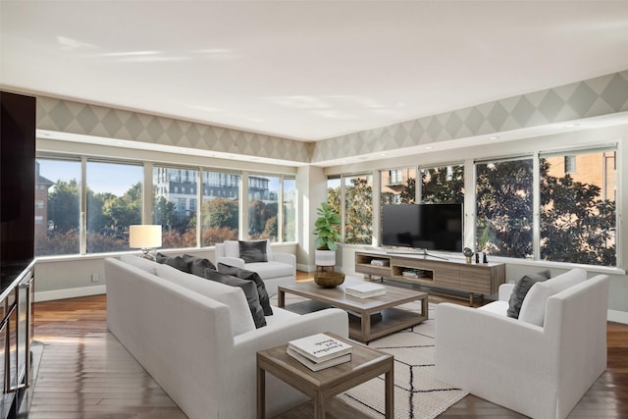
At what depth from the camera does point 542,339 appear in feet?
6.81

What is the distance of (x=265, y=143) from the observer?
21.5 ft

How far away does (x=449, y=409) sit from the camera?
7.26 ft

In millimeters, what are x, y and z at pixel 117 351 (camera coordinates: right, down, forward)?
(-1741, 1259, 3143)

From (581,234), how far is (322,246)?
13.6ft

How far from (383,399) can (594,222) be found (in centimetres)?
371

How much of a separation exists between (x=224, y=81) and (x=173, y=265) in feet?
6.54

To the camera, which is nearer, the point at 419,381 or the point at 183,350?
the point at 183,350

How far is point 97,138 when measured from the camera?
4.89 metres

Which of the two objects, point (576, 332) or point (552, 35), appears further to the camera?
point (552, 35)

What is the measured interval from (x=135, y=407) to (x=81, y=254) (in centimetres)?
382

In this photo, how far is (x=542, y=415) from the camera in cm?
208

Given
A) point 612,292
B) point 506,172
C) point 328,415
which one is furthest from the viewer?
point 506,172

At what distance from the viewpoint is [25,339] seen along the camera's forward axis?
2.43m

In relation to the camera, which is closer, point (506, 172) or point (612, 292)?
point (612, 292)

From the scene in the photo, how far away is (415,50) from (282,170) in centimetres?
478

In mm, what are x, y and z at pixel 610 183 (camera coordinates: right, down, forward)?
(3504, -301, 4191)

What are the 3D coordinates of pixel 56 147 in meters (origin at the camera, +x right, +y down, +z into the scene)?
(-3.63, -0.87, 5.00)

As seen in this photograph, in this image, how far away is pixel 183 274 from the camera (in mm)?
2725

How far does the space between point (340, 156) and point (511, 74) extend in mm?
3367

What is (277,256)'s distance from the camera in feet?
18.9

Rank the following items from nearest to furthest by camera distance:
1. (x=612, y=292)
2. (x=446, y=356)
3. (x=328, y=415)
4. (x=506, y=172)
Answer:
(x=328, y=415) < (x=446, y=356) < (x=612, y=292) < (x=506, y=172)

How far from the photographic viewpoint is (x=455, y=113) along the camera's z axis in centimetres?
486
